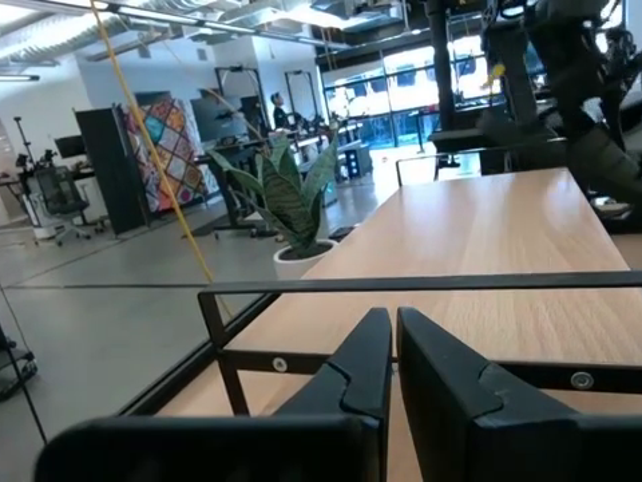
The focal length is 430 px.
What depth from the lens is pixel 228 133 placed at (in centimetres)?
435.9

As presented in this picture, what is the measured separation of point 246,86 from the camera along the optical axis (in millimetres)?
4752

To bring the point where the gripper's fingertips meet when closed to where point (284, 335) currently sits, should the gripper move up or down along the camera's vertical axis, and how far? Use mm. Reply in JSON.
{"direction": "down", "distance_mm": 28}

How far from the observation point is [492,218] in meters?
0.350

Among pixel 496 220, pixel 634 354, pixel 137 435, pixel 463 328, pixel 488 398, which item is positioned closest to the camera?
pixel 137 435

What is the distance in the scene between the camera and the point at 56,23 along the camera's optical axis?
14.502 feet

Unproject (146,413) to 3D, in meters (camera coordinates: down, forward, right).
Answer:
(0.167, 0.428, -0.169)

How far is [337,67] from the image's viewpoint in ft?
14.722

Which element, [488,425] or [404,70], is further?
[404,70]

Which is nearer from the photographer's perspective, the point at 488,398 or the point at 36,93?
the point at 488,398

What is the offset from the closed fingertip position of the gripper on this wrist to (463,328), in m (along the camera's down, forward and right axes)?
(0.020, 0.088, 0.049)

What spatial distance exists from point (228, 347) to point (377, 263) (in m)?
0.134

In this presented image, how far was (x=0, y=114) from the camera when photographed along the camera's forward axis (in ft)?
15.072

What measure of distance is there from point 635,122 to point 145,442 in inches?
57.29

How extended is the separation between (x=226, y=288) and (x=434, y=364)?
0.147 m

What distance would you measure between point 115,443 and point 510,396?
50mm

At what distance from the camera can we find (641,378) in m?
0.145

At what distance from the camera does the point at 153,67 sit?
15.713 ft

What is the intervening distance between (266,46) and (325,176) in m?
4.556

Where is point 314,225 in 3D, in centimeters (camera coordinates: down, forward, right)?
(-2.1, 60.8, -0.7)

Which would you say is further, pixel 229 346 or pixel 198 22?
pixel 198 22

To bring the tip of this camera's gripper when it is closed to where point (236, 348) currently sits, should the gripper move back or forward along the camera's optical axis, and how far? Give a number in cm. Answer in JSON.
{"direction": "forward", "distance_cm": 10.9}

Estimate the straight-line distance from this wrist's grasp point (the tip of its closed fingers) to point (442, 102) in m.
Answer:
1.293

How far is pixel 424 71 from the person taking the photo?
13.329ft

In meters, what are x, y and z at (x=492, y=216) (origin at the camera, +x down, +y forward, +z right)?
(-0.021, 0.354, 0.144)

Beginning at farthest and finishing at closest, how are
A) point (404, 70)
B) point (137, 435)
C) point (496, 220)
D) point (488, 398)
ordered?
point (404, 70)
point (496, 220)
point (488, 398)
point (137, 435)

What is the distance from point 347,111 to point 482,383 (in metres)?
4.669
